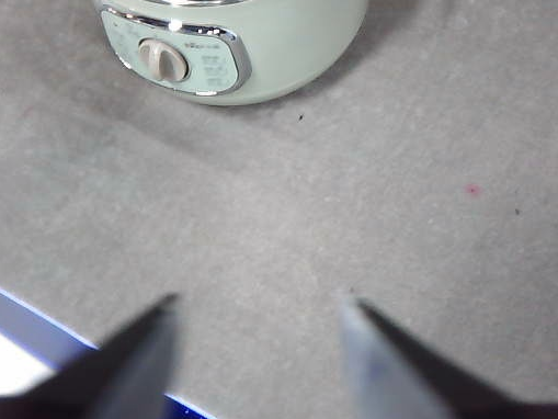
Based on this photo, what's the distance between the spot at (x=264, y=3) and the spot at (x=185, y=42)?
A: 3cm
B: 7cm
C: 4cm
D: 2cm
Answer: B
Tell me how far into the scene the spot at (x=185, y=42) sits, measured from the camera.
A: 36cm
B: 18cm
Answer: A
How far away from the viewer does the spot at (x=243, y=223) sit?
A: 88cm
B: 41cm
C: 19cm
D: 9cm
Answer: B
